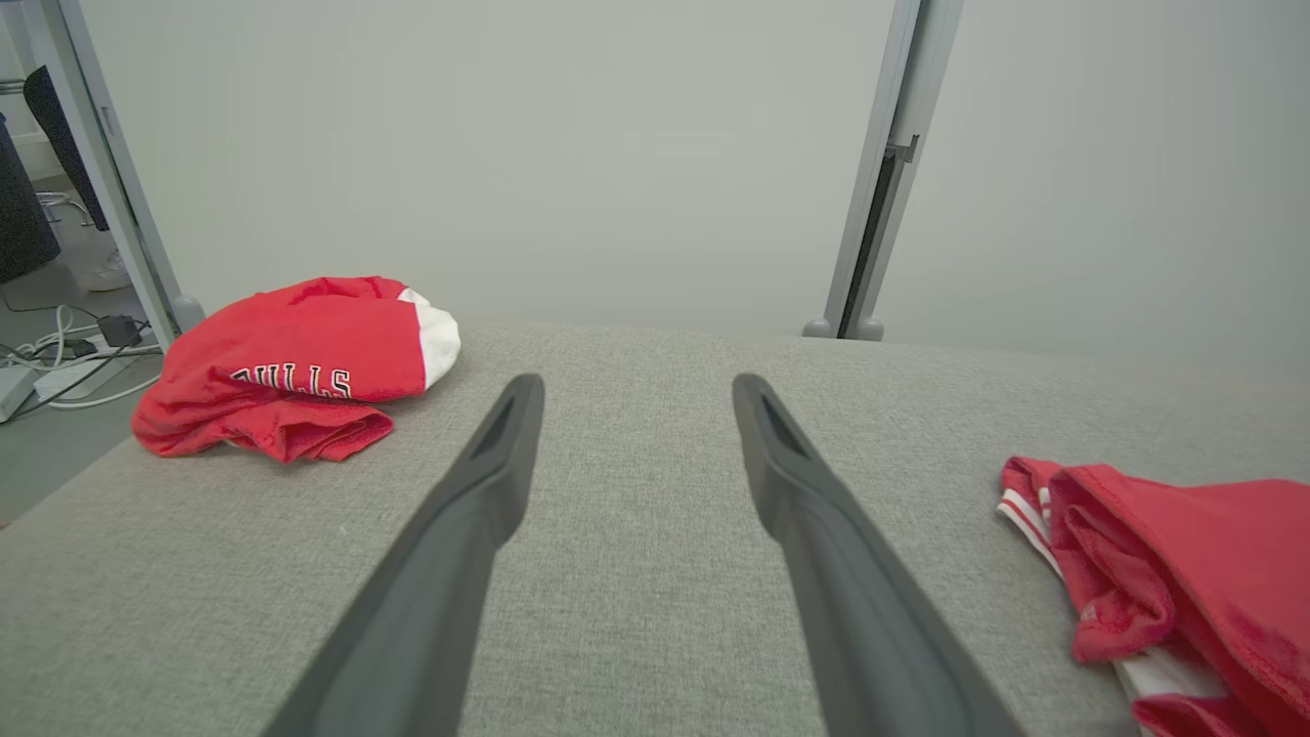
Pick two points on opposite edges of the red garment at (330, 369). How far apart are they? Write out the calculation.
Actual span ≈ 17.4 cm
Edges: (163, 373), (449, 367)
Span in the image = sqrt((449 - 163)^2 + (373 - 367)^2) = 286 px
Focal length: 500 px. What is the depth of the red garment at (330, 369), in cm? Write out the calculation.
Depth = focal length * actual span / span in the image = 500 * 17.4 / 286 = 30.4 cm
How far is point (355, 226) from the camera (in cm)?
70.6
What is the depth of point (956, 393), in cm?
35.7
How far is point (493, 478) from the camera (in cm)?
7.9
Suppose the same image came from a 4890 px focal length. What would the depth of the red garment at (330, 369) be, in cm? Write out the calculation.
Depth = focal length * actual span / span in the image = 4890 * 17.4 / 286 = 297.5 cm
